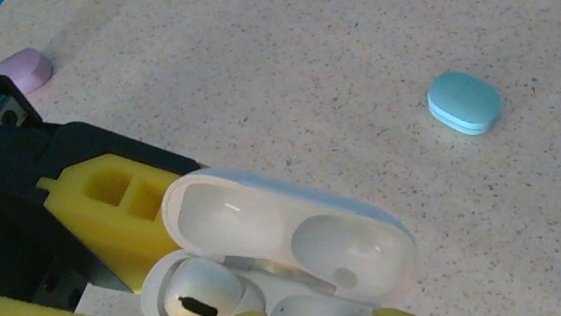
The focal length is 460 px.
### Hit the pale blue case at <464, 103> sideways toward the farthest side edge of the frame. Which way is that, left or right?
left

### Nudging the seated earbud at <196, 297> so it sits nearer the image's vertical centre line means moving it which way, left or right?
right

